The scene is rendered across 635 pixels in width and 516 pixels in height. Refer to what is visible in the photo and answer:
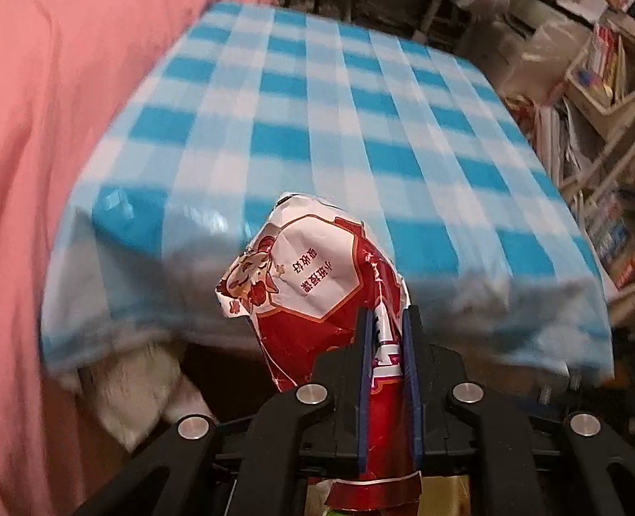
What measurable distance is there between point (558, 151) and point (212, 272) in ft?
3.630

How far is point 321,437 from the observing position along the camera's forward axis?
7.2cm

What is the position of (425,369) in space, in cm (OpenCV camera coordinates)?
(2.5, 2.7, 8.8)

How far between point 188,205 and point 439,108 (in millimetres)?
361

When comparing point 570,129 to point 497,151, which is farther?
point 570,129

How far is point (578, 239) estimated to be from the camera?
0.349 m

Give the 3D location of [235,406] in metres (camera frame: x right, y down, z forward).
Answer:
(-0.137, 0.236, 0.575)

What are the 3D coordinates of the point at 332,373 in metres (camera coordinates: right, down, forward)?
(0.003, 0.028, 0.089)

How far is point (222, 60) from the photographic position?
40.8cm

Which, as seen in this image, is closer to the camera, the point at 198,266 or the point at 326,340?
the point at 326,340

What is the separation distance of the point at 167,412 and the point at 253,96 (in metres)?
0.330

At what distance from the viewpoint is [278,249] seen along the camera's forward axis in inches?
5.11

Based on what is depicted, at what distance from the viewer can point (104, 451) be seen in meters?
0.300

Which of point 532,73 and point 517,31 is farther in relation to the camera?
point 517,31

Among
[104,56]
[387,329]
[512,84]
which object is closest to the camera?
[387,329]

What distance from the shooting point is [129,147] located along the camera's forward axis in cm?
28.5

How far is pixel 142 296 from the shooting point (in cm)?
27.8

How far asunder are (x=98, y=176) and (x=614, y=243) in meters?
1.073

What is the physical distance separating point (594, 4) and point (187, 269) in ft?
5.494

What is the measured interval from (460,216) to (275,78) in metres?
0.260

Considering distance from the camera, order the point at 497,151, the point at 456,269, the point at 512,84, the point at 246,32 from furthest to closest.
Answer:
1. the point at 512,84
2. the point at 246,32
3. the point at 497,151
4. the point at 456,269

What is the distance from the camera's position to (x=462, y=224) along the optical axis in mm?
320

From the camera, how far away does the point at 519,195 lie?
0.374 m
